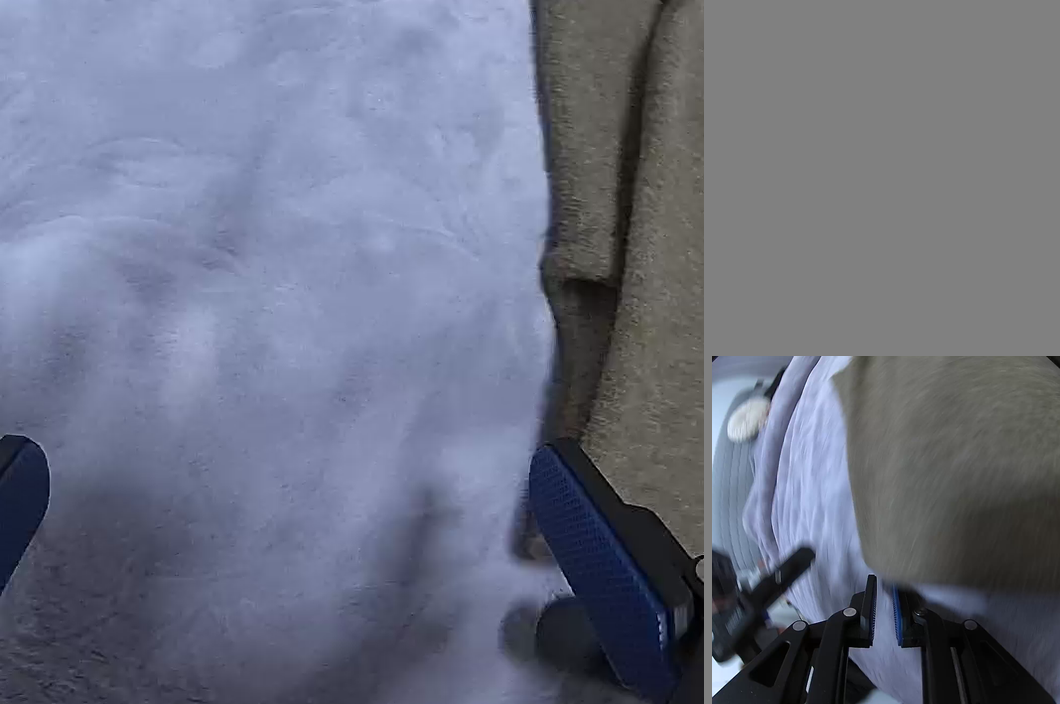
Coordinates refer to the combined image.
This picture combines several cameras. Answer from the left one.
Given the grey bed cover at (85,89) and the surface at (555,104), return the one closer to the camera.
grey bed cover at (85,89)

What's the depth to the surface at (261,13) (centimetres)? Digits only.
15.0

Which object, the surface at (590,169) or the surface at (107,358), has more distance to the camera?
surface at (590,169)

How far is the surface at (525,291) to the grey bed cover at (85,89) (centimetres)? Digits only.
13.3

Say the depth of the surface at (678,98). Answer in centimetres. Digits only.
20.0

what depth is the surface at (148,656) at
Answer in centimetres. Digits only.
12.3

I want to know how far the surface at (555,104) is from the surface at (590,169). Answer in centimetres. Digits only.
2.4

